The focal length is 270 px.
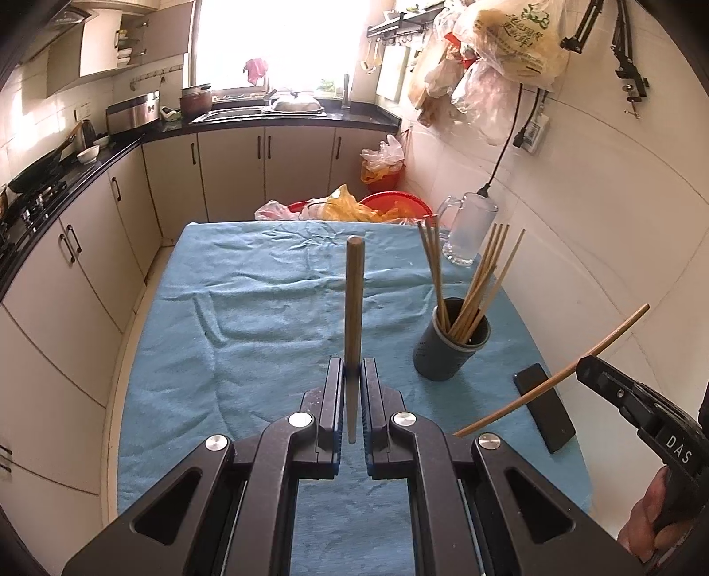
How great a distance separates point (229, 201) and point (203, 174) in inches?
9.26

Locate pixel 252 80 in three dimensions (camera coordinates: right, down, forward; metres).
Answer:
(-0.590, -1.273, 1.159)

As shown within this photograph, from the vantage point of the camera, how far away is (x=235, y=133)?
3.662ft

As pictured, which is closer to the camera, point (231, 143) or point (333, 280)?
point (333, 280)

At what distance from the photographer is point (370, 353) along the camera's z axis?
0.390 m

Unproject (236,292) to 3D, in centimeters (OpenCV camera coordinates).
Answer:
(-19.0, -0.4, 42.0)

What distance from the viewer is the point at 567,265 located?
0.466m

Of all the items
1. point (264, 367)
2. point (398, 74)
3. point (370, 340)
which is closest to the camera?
point (264, 367)

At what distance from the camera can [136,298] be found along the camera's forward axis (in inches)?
44.22

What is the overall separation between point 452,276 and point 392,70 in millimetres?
1368

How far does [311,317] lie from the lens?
0.417m

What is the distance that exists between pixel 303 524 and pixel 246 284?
0.371 meters

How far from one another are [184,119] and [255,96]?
507 mm

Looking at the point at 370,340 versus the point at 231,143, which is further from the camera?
the point at 231,143

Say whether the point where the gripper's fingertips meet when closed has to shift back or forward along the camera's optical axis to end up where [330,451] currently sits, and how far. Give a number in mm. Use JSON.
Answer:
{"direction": "back", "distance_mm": 62}

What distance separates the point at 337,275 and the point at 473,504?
1.472ft

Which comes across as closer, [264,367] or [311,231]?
[264,367]

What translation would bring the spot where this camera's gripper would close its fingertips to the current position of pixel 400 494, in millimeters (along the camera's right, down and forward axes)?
(57, 199, 123)

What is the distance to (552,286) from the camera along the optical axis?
514mm

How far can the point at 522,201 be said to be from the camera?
0.581m

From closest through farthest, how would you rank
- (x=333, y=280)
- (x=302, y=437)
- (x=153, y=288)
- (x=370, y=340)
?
(x=302, y=437)
(x=370, y=340)
(x=333, y=280)
(x=153, y=288)

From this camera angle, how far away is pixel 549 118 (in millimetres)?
418

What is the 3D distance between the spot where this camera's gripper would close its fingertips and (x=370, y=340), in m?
0.278

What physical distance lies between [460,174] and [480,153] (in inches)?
5.10

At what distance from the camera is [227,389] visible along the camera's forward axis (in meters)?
0.312

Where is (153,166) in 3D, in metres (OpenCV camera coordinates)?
(-1.100, -0.713, 1.088)

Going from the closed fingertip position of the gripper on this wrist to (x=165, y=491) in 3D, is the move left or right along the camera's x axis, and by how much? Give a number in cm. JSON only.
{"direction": "left", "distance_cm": 4.6}
